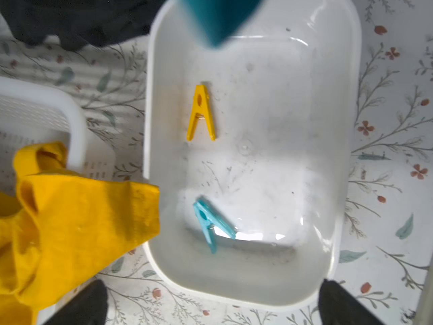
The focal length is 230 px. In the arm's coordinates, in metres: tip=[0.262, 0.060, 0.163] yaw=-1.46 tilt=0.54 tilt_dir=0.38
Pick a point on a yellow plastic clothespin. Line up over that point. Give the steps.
Yellow plastic clothespin: at (199, 110)
Going straight down, the gripper lands at: (239, 222)
Offset right in the picture ≈ -0.045 m
Offset up in the picture ≈ 0.114 m
Picture right, in the arm's axes = (cos(yaw), sin(yaw)) = (cos(-1.46), sin(-1.46)) = (0.111, -0.994)
Picture up, in the arm's axes = (-sin(yaw), cos(yaw)) = (0.994, 0.111)
Move = offset right * picture right + offset up * picture up = -0.045 * (0.111, -0.994) + 0.114 * (0.994, 0.111) = (0.108, 0.057) m
New position = tip + move = (0.262, 0.060) + (0.108, 0.057) = (0.370, 0.117) m
Distance to move = sqrt(0.108^2 + 0.057^2) = 0.122 m
Lined up before moving (within 0.02 m)? 0.122 >= 0.02, so no
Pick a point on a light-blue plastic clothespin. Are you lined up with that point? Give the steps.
Light-blue plastic clothespin: at (210, 221)
Going straight down, the gripper lands at: (239, 222)
Offset right in the picture ≈ -0.032 m
Offset up in the picture ≈ 0.002 m
Picture right, in the arm's axes = (cos(yaw), sin(yaw)) = (cos(-1.46), sin(-1.46)) = (0.111, -0.994)
Picture up, in the arm's axes = (-sin(yaw), cos(yaw)) = (0.994, 0.111)
Move = offset right * picture right + offset up * picture up = -0.032 * (0.111, -0.994) + 0.002 * (0.994, 0.111) = (-0.002, 0.032) m
New position = tip + move = (0.262, 0.060) + (-0.002, 0.032) = (0.260, 0.092) m
Distance to move = sqrt((-0.002)^2 + 0.032^2) = 0.032 m
Lined up (within 0.02 m)? 0.032 >= 0.02, so no
